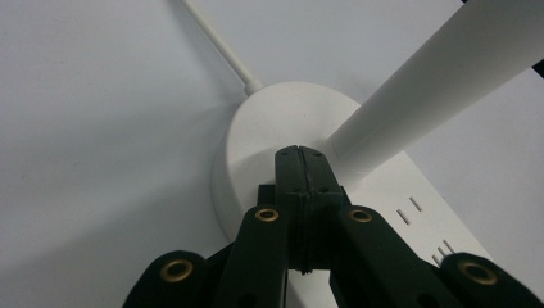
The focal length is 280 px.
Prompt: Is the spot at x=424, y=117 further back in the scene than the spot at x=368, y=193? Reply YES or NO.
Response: NO

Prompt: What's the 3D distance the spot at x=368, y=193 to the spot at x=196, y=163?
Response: 8.2 centimetres

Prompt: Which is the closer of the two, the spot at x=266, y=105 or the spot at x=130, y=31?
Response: The spot at x=266, y=105

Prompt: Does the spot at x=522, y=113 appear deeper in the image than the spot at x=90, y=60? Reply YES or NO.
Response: YES

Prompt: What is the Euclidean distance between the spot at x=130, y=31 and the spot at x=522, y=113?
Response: 40.3 centimetres

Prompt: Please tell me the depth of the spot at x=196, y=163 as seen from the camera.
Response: 13.5 centimetres

